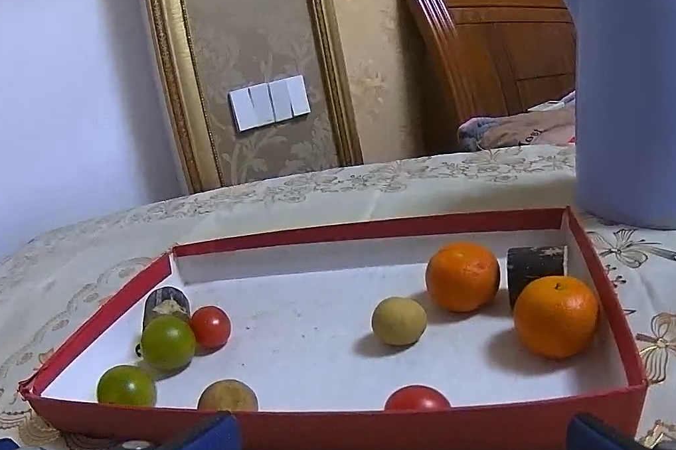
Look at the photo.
- Someone behind the camera is looking at the tall blue kettle. Which way should they turn their head to see the small red tomato at pixel (212, 328), left or right?
A: left
B: right
- A
- A horizontal scan of the image sees the tan fruit at pixel (400, 319) before the tall blue kettle. At which edge, left or right, does the scan finish?
A: right
B: left
- A
- Suppose a robot must pull the small red tomato at pixel (212, 328), not push it, so it ends up further off-centre in the image. Which side of the small red tomato at pixel (212, 328) should the gripper hold, left or right?
A: left
B: right
- A
- If you slide a sheet of paper down over the printed photo from its top edge, which of the tall blue kettle or the small red tomato at pixel (212, 328) gets hidden first?
A: the small red tomato
B: the tall blue kettle
- B
- Suppose the tall blue kettle exactly fills one box and the tan fruit at pixel (400, 319) exactly fills another. Which box holds the tan fruit at pixel (400, 319), the bigger box or the smaller box?
A: the smaller box
B: the bigger box
- A
